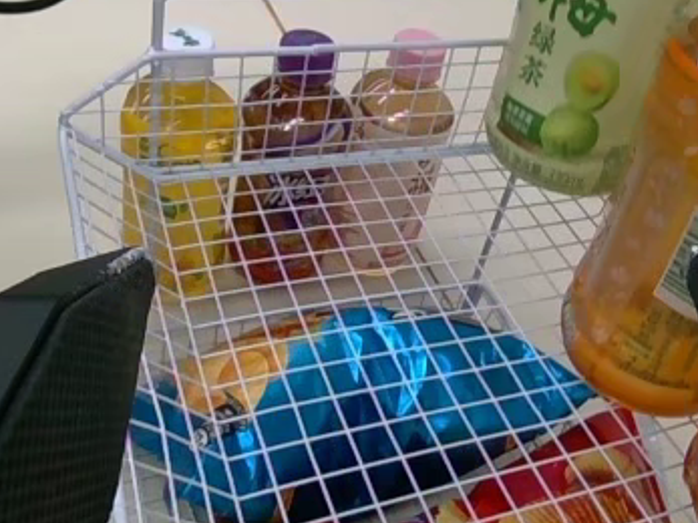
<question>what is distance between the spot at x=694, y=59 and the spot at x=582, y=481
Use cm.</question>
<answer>about 18.7 cm</answer>
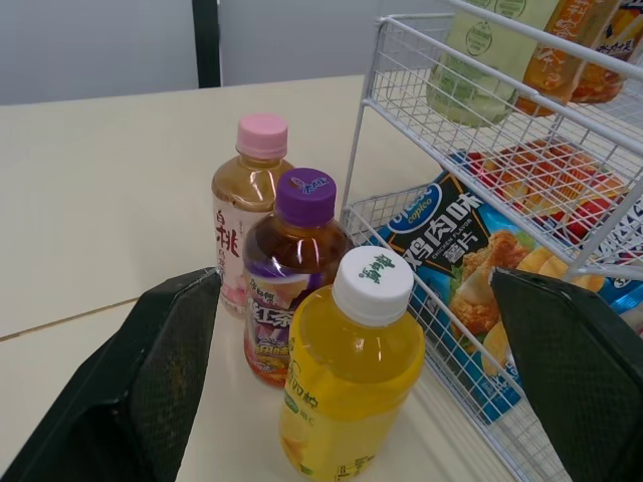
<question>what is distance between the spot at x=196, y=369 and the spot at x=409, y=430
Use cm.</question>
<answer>about 23.3 cm</answer>
